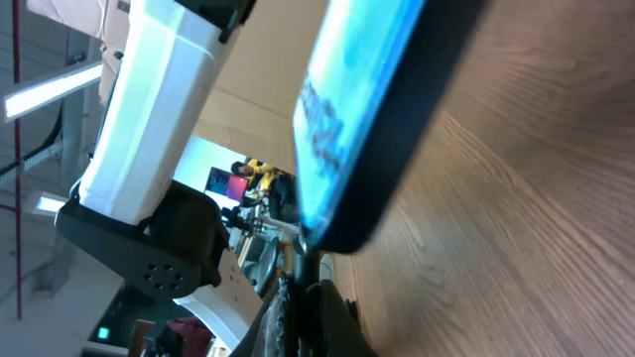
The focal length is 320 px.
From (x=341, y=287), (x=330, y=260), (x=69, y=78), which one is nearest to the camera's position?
(x=341, y=287)

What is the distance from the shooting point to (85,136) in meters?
3.656

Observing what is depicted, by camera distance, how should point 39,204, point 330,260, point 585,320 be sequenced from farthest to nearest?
point 39,204, point 330,260, point 585,320

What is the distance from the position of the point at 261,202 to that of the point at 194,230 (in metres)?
2.959

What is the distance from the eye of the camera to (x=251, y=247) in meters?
2.789

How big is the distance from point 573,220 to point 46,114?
410.1 centimetres

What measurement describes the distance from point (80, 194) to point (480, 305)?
15.51 inches

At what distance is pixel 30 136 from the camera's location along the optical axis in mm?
3101

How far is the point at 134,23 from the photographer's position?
194mm

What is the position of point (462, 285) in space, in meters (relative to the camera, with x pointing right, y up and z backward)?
(0.173, -0.126, -0.372)

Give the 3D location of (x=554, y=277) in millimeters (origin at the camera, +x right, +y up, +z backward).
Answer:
(209, -87, -278)

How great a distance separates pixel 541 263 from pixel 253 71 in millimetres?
718

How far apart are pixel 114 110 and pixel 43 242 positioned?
15.172ft

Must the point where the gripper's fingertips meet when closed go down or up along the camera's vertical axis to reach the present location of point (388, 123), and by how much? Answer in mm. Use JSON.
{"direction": "up", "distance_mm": 41}

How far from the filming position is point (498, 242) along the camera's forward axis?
34.7 centimetres

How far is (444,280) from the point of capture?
40.3 cm

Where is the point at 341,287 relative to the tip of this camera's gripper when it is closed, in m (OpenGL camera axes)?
(0.058, -0.199, -0.589)

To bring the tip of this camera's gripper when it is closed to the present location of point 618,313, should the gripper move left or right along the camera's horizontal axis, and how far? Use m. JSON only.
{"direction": "right", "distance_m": 0.218}

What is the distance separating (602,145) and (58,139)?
423.6 centimetres

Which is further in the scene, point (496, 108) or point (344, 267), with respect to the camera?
point (344, 267)

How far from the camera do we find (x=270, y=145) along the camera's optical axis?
0.881 meters

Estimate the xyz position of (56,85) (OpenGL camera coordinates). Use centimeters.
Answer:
(-213.1, 75.4, -262.1)

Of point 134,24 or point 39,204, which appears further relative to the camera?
point 39,204

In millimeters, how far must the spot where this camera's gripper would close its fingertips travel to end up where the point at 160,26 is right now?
185

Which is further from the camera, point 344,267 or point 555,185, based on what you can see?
point 344,267

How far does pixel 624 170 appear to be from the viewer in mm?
257

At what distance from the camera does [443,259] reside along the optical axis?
42.1cm
